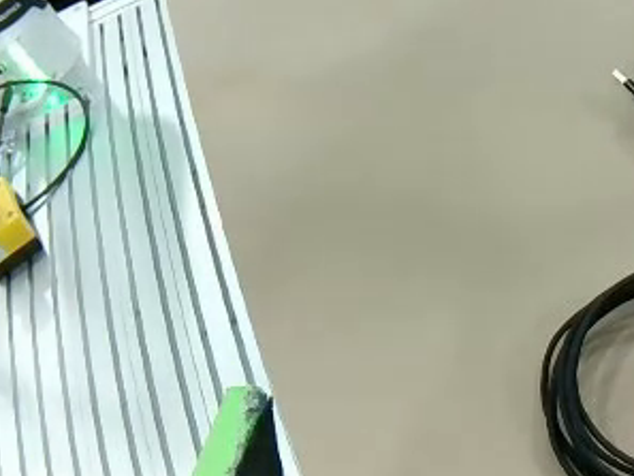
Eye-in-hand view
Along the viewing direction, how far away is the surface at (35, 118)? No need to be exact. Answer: 0.97 m
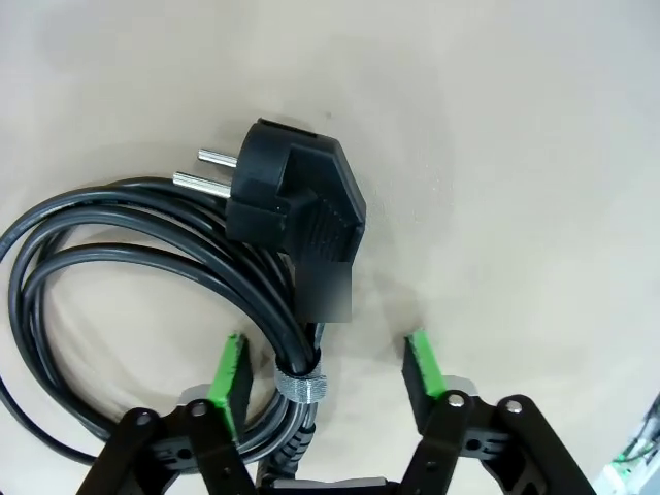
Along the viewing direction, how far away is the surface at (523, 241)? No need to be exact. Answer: 0.14 m
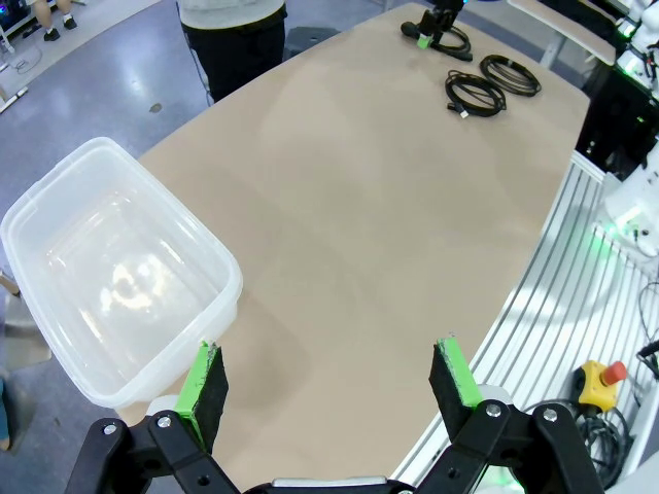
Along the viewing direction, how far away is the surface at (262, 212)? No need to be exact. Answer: 0.53 m
